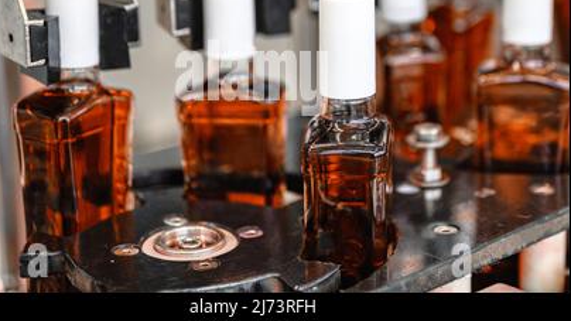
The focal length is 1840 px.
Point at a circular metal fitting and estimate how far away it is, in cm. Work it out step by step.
Location: (190, 242)
Edges: (143, 246), (236, 239)
Size in pixels = sqrt((236 - 143)^2 + (246 - 239)^2) = 93 px
Actual size ≈ 5.5 cm
Depth = focal length * actual size / size in pixels = 1840 * 5.5 / 93 = 108.8 cm
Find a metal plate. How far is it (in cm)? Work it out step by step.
Location: (185, 277)
Edges: (67, 249), (335, 266)
Size in pixels = sqrt((335 - 67)^2 + (266 - 249)^2) = 269 px
Actual size ≈ 15.3 cm
Depth = focal length * actual size / size in pixels = 1840 * 15.3 / 269 = 104.7 cm
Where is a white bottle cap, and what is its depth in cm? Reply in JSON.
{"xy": [346, 44], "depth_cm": 103.3}
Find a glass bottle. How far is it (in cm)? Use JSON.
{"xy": [72, 129], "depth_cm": 107.8}
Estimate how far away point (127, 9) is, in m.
1.093
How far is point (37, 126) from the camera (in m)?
1.083
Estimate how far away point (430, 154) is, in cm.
118.9
